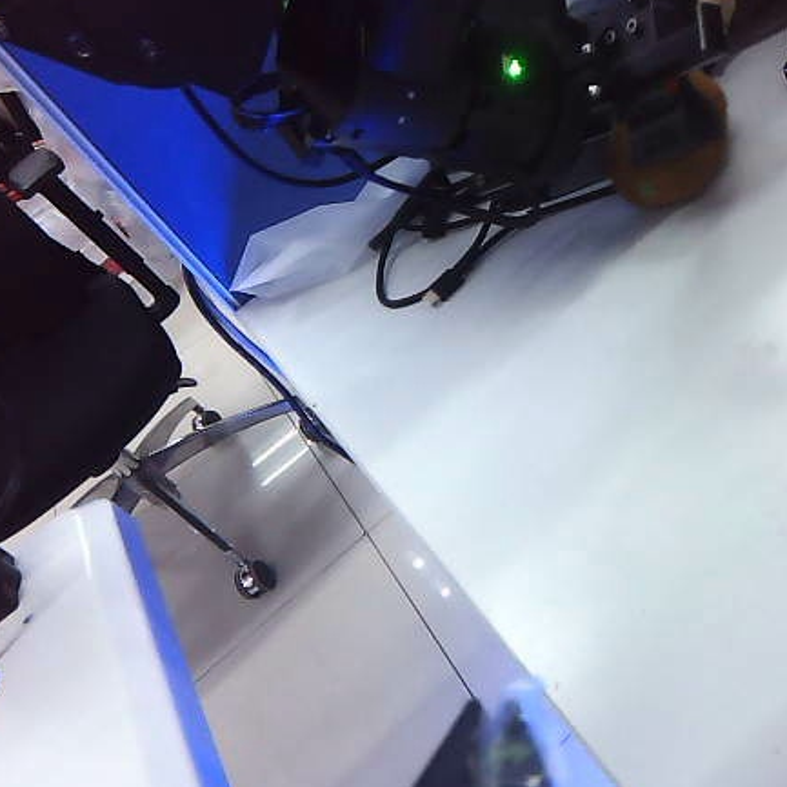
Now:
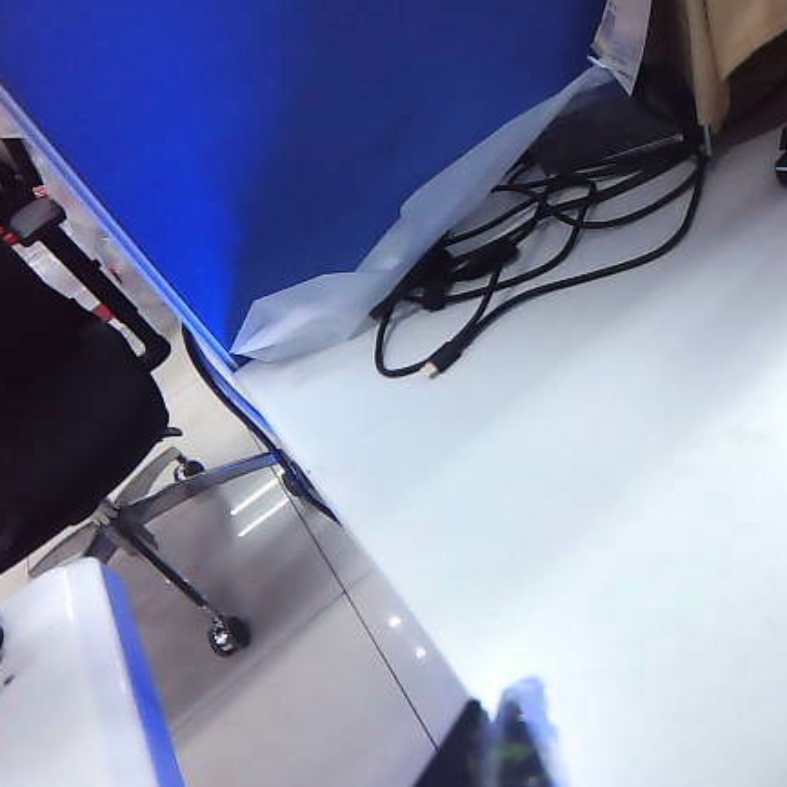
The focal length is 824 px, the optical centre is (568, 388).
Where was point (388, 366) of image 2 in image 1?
[390, 296]
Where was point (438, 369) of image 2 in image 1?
[441, 298]
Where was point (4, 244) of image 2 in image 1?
[8, 202]
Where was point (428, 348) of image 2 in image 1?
[429, 276]
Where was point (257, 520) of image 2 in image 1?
[277, 468]
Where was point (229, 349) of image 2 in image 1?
[229, 287]
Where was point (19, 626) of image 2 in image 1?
[35, 568]
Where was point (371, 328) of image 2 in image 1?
[371, 259]
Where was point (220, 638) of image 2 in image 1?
[247, 582]
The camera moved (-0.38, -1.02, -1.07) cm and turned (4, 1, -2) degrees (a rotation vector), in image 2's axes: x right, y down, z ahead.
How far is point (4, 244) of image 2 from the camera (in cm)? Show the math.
In image 1: (8, 202)
Lens distortion: small
With the camera's turn undone = (8, 202) rotated by (-4, -1, 2) degrees = (1, 240)
Parallax in y = 240 - 244 = -4 px, too small to triangulate
Depth ≈ 127.6 cm
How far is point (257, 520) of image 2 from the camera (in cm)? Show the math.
In image 1: (277, 468)
Lens distortion: small
With the camera's turn undone = (277, 468) rotated by (-4, -1, 2) degrees = (254, 517)
Parallax in x = 254 - 257 = -3 px, too small to triangulate
Depth ≈ 168.1 cm
